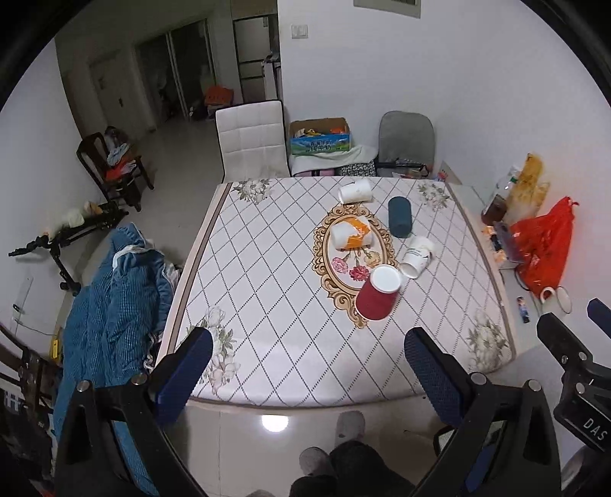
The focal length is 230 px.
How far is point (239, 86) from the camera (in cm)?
306.2
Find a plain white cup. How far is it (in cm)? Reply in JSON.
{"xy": [355, 192], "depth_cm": 67.2}
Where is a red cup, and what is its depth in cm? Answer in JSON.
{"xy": [376, 299], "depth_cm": 43.3}
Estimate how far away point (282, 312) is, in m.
0.505
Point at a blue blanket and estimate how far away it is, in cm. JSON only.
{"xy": [115, 320], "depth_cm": 71.1}
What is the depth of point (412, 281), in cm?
54.2
